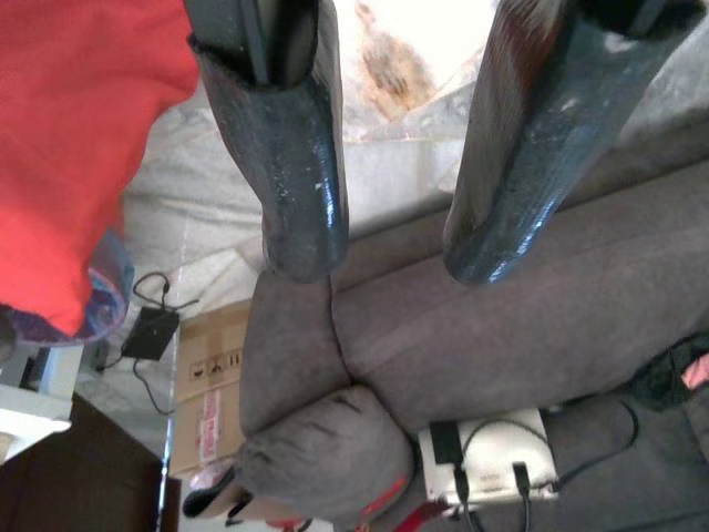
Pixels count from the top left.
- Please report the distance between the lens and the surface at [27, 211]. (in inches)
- 14.3 in
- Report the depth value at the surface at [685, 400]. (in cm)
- 101.8 cm
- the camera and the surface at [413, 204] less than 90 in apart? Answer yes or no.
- Yes
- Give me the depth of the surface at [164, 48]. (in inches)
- 20.8 in
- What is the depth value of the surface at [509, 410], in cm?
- 98.5 cm
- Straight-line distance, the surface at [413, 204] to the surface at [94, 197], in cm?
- 77.2 cm
